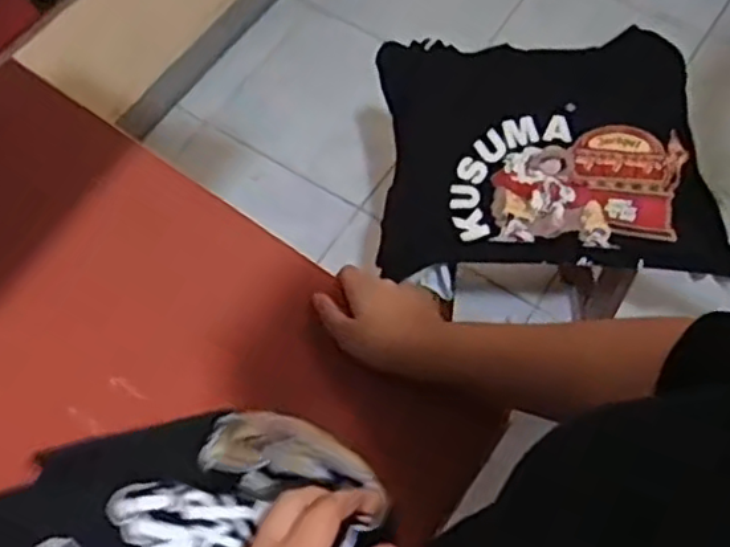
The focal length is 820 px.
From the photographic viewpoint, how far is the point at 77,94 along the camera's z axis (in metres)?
1.766

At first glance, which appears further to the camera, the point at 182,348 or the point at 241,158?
the point at 241,158

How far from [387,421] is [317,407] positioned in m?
0.057

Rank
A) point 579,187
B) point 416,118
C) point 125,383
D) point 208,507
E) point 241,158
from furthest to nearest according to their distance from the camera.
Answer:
1. point 241,158
2. point 416,118
3. point 579,187
4. point 125,383
5. point 208,507

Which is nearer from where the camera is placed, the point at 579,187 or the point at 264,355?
the point at 264,355

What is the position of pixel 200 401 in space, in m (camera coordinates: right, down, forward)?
(-0.126, 0.099, 0.634)

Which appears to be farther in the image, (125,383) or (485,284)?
(485,284)

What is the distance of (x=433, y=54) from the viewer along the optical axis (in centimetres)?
108.8

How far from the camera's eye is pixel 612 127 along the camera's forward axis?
37.50 inches

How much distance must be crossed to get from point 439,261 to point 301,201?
72.2cm

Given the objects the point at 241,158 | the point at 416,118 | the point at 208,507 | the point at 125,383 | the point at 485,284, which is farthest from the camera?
the point at 241,158

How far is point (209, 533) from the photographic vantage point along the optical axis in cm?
49.3

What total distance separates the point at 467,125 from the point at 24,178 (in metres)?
0.511

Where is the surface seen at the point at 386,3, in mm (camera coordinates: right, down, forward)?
(47, -599, 1812)

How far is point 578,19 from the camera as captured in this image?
175.1 centimetres

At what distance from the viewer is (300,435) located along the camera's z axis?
0.526 metres

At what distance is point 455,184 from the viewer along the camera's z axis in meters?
0.959

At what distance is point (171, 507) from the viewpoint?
51.6 centimetres

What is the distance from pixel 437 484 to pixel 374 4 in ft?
4.571

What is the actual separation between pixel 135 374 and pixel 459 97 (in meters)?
0.591

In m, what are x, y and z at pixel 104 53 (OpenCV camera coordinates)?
(-0.548, -0.462, 1.732)

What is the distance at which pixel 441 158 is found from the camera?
3.250ft

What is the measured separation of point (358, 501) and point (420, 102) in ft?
2.356
